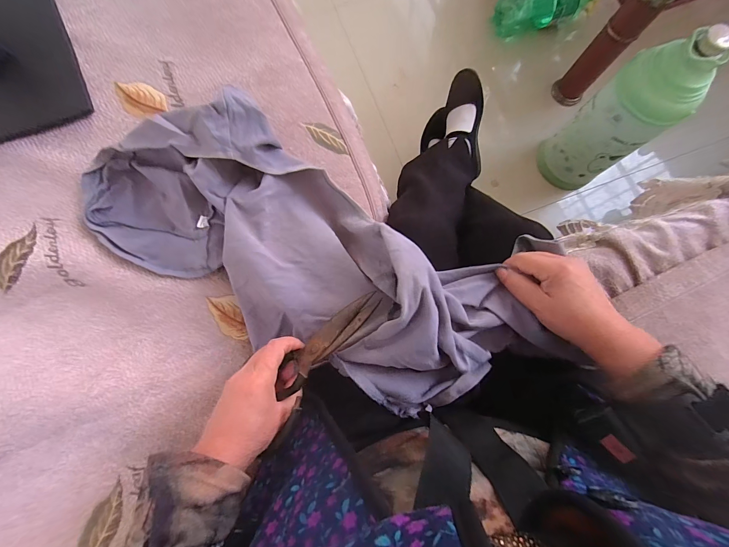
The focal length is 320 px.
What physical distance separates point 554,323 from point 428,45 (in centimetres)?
113.3

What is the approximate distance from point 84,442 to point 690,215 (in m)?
0.842

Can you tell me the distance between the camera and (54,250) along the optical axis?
1.262 ft

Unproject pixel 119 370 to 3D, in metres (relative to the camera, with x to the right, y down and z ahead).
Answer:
(-0.286, 0.114, 0.372)

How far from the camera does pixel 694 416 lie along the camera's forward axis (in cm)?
22.7

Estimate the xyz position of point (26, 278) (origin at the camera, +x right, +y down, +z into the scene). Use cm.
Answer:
(-40.3, 0.6, 37.8)

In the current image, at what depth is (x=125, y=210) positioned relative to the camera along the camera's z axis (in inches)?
15.91

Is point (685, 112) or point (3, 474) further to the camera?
point (685, 112)

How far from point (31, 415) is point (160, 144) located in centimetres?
33.2

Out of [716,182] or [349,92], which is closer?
[716,182]

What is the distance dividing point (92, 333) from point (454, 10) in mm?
1268

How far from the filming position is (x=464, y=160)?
0.651 metres

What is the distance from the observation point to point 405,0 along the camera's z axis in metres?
1.023

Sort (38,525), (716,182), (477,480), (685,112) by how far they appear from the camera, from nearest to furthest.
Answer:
1. (477,480)
2. (38,525)
3. (716,182)
4. (685,112)

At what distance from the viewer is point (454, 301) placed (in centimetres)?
30.2

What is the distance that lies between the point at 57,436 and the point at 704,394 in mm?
608

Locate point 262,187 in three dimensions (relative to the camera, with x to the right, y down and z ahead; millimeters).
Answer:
(-123, -104, 382)

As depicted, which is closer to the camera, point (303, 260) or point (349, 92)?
point (303, 260)

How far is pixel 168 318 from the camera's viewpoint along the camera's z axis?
1.283 feet

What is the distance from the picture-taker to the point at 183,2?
0.454 metres

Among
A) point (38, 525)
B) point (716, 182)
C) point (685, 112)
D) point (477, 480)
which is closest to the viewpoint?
point (477, 480)

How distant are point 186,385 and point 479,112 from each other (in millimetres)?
737

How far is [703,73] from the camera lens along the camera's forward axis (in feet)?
1.699
